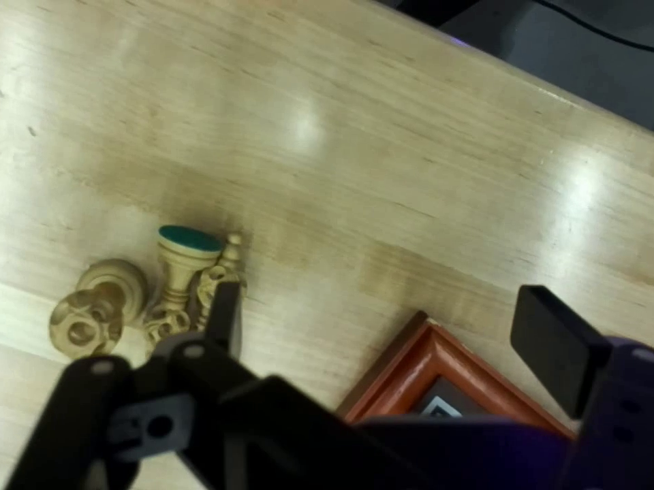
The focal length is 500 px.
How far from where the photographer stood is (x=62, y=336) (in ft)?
0.547

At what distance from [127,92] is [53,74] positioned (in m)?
0.031

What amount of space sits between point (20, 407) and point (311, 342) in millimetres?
137

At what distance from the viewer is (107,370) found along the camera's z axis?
0.330 feet

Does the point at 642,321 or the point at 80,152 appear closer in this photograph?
the point at 80,152

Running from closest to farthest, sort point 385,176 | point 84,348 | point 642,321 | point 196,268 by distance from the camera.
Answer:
point 84,348 < point 196,268 < point 385,176 < point 642,321

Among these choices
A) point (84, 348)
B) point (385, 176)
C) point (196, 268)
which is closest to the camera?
point (84, 348)

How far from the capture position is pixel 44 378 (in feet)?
0.716

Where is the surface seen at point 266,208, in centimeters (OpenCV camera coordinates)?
(-2.8, -1.7, 22.8)

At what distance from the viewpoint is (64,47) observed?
0.667 ft

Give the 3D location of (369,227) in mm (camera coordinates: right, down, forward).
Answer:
(20, -8, 238)

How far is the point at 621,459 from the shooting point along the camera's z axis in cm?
7.9

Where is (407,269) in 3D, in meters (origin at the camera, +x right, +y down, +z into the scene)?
(0.038, 0.012, 0.244)

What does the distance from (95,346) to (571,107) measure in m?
0.234

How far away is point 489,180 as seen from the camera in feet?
0.805

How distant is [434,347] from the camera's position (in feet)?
0.765

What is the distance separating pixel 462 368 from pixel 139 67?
198 millimetres

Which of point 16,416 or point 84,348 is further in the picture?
point 16,416

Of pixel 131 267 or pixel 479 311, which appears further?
pixel 479 311

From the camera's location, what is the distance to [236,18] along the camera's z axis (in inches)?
8.45

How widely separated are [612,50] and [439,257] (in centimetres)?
96.7

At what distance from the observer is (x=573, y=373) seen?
0.134 metres

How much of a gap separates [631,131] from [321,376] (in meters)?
0.192
